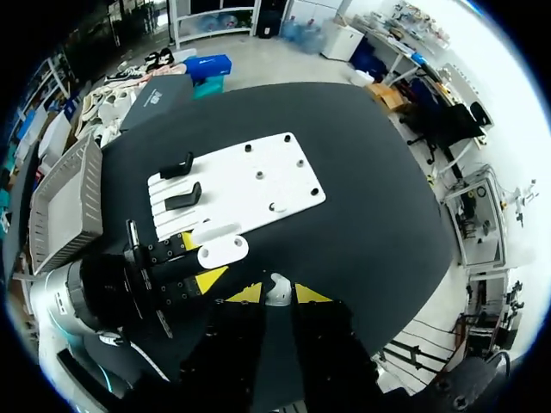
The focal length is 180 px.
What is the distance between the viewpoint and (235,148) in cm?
31.4

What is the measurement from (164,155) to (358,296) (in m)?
0.466

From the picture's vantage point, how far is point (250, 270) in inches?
10.87

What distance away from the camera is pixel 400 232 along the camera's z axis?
346 mm

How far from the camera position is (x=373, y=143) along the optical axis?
0.397 meters

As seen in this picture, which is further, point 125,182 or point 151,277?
point 125,182

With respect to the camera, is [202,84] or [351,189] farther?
[202,84]

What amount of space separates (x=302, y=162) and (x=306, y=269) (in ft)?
0.622

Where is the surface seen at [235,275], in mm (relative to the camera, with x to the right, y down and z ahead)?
(-69, 94, 270)

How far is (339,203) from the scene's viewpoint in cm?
33.3

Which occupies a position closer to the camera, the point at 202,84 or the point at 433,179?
the point at 202,84

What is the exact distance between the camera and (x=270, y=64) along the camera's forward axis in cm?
156.3

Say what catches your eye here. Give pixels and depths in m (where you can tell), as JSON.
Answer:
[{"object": "small white earbud", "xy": [277, 289]}, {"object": "white board", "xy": [258, 177], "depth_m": 0.303}]

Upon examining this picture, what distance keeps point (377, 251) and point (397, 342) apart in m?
0.916

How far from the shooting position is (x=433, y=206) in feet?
1.294

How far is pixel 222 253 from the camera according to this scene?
6.37 inches

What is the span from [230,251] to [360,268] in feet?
0.835

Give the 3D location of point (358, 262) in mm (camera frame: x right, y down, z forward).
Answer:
(149, 88, 311)
